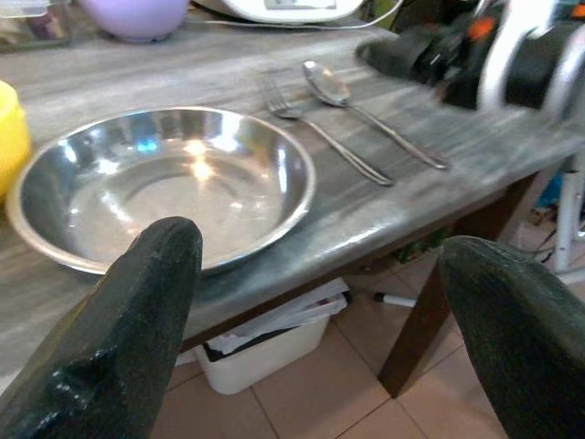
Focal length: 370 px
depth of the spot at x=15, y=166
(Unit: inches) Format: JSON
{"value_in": 8.2}
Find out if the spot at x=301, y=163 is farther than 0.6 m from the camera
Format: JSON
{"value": false}
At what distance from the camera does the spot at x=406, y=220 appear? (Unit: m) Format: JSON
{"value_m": 0.249}
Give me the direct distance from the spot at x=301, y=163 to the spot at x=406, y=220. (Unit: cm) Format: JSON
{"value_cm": 8.0}
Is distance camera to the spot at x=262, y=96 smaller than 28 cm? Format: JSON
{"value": false}
